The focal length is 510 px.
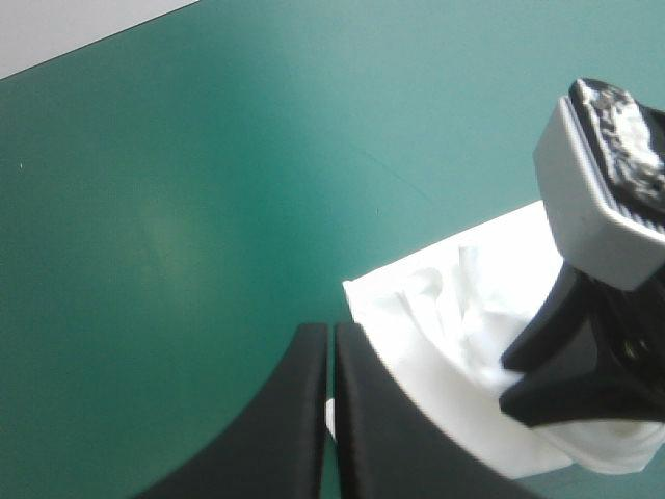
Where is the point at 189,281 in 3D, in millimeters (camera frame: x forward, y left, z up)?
(437, 118, -49)

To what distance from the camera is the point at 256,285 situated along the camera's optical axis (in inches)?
16.66

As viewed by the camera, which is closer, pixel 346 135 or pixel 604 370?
pixel 604 370

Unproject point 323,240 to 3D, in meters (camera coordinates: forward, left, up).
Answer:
(0.424, 0.004, -0.014)

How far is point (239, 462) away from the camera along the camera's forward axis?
6.6 cm

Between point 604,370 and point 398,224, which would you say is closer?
point 604,370

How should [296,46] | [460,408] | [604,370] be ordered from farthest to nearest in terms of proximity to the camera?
[296,46]
[460,408]
[604,370]

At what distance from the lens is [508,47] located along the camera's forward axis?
0.451 m

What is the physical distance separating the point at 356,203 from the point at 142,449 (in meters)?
0.254

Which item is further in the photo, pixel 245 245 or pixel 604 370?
pixel 245 245

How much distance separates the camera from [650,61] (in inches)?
16.51

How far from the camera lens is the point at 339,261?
41.6 centimetres

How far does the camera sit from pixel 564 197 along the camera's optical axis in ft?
0.550

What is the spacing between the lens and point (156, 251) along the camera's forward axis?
1.491 ft

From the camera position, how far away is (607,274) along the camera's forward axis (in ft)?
0.537

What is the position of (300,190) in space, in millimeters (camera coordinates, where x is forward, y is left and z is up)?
(446, 24, 29)

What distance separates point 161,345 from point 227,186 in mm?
146

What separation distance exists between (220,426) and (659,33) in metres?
0.471

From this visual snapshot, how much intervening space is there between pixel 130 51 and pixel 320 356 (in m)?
0.533

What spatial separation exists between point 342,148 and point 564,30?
215 mm

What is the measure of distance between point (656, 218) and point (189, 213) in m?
0.382

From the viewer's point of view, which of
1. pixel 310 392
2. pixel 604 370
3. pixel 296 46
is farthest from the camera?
pixel 296 46

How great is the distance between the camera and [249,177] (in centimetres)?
46.1
